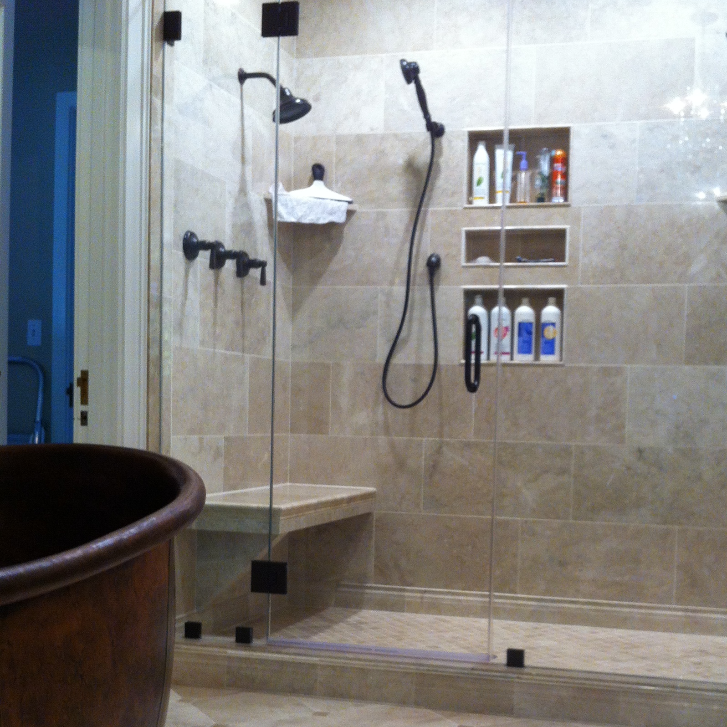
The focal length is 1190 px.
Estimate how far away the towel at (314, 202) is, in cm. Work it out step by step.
Opposite edges: (278, 202), (351, 202)
True span ~ 29.1 cm
Apparent span = 351 - 278 = 73 px
Depth = focal length * true span / apparent span = 1190 * 29.1 / 73 = 474.4 cm
